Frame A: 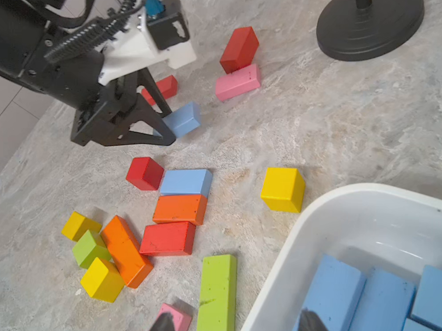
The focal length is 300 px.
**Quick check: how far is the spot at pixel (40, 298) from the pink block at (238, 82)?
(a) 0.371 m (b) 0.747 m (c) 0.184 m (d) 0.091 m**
(a) 0.371 m

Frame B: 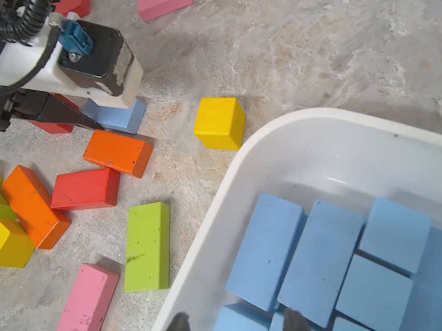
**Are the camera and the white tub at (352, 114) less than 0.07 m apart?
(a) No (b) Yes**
(a) No

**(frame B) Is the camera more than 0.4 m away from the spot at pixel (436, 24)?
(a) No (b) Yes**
(a) No

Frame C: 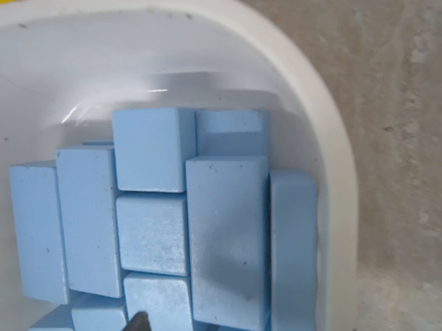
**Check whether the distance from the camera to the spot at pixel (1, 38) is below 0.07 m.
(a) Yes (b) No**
(b) No

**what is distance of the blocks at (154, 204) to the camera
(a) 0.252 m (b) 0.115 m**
(b) 0.115 m

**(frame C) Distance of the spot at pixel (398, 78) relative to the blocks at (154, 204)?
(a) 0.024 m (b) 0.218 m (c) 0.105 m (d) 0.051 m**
(c) 0.105 m

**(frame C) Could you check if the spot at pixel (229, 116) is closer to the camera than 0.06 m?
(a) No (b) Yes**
(a) No

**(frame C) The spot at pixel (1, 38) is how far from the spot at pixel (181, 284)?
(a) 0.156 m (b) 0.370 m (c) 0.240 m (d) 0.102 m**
(d) 0.102 m

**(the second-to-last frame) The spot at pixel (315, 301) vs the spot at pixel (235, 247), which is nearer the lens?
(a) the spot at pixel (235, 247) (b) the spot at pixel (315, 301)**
(b) the spot at pixel (315, 301)

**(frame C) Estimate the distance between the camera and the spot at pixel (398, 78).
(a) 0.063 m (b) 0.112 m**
(b) 0.112 m

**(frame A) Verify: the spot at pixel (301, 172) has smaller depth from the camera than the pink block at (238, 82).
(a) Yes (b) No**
(a) Yes

